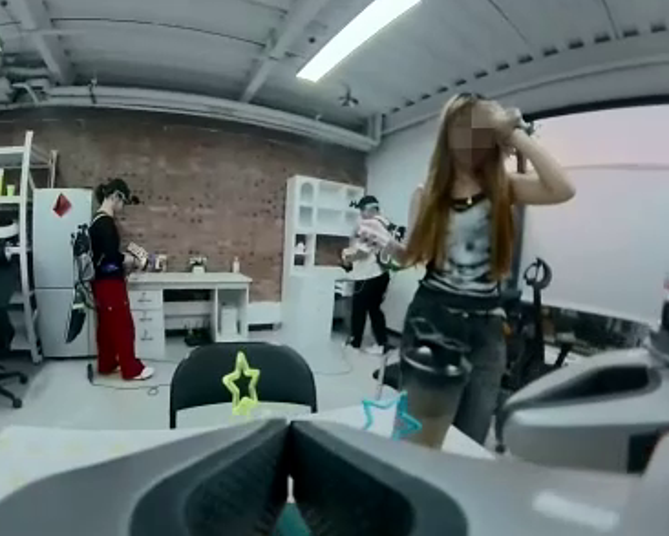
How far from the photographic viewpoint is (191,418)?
1.314 m

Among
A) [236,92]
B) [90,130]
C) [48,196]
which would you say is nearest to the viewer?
[48,196]

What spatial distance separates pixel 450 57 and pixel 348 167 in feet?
6.118

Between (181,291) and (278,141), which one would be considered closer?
(181,291)

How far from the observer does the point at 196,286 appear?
7.439 feet

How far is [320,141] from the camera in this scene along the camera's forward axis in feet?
11.228

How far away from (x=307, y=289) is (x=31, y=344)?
267.0 centimetres

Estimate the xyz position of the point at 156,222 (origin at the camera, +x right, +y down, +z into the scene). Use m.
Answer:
(-1.820, -0.501, 2.461)

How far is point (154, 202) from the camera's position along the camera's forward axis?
95.62 inches

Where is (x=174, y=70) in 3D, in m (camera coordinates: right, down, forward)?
(-1.513, -2.039, 2.154)

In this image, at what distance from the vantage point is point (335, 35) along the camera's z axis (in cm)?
155.7

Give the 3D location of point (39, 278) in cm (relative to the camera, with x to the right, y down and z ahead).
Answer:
(-237.6, 5.8, 147.4)

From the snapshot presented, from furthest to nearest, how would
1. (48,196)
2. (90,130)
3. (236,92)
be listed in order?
(236,92), (90,130), (48,196)

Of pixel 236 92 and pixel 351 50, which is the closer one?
pixel 351 50

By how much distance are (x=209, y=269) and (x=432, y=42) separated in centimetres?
305.3

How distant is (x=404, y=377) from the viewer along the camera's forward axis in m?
0.318

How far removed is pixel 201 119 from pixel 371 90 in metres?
1.883

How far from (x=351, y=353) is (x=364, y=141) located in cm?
251.3

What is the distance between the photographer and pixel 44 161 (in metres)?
1.649

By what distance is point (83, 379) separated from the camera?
4.791 ft

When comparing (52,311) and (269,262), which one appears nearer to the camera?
(52,311)

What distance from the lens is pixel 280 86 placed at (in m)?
2.685

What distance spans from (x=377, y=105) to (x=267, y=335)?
304.6 cm
